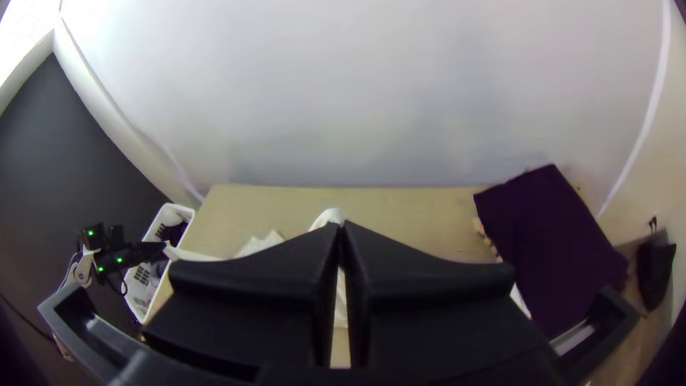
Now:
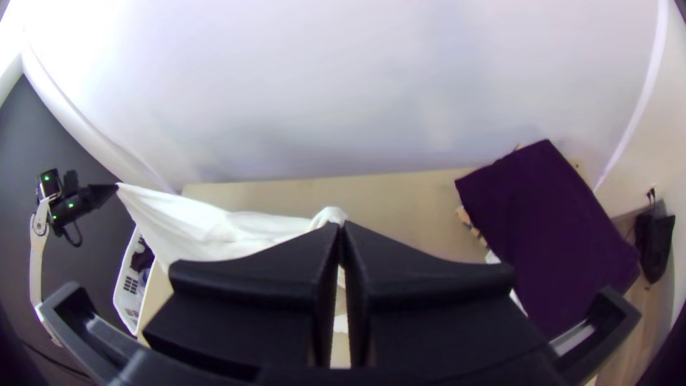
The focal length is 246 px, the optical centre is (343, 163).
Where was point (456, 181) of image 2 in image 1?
[475, 196]
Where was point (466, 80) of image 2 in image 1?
[486, 110]
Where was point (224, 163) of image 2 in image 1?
[253, 168]
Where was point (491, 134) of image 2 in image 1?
[504, 159]
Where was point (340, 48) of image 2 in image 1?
[382, 74]
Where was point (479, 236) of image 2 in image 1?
[491, 245]
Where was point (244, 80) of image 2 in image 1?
[289, 92]
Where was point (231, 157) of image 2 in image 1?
[262, 163]
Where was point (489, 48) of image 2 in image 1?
[508, 83]
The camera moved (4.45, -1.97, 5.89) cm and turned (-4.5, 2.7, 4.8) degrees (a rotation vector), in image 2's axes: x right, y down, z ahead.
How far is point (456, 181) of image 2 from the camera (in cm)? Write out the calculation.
In image 1: (475, 196)
Lens distortion: too large to triangulate
Depth by eye ≈ 34.3 cm
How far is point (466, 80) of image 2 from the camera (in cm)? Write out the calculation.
In image 1: (486, 110)
Lens distortion: too large to triangulate
Depth by eye ≈ 38.4 cm
